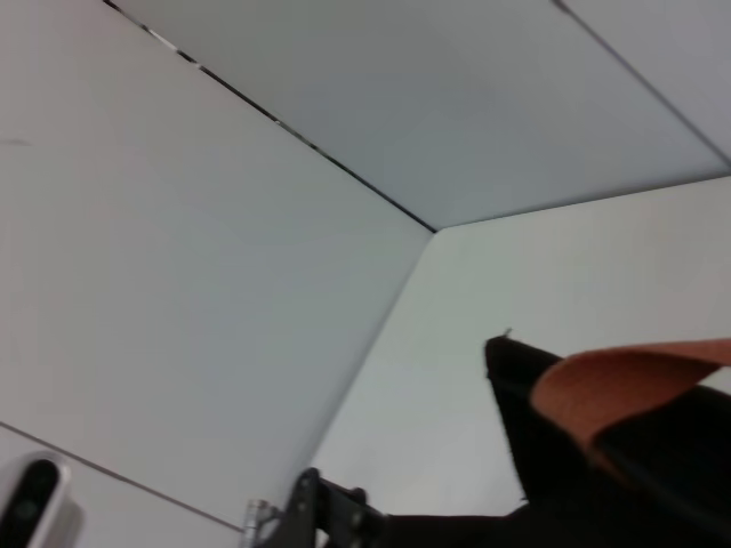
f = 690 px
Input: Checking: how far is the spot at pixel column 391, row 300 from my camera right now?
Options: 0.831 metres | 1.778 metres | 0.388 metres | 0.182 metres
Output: 0.831 metres
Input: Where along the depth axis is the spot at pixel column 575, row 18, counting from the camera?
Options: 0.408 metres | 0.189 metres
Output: 0.408 metres
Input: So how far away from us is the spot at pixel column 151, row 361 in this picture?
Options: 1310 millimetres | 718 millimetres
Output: 718 millimetres
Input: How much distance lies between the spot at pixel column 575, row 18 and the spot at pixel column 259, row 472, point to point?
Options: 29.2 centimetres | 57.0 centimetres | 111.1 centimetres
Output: 57.0 centimetres
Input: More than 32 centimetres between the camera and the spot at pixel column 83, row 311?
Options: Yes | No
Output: Yes
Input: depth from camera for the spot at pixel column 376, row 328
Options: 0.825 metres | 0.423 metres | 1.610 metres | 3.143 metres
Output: 0.825 metres
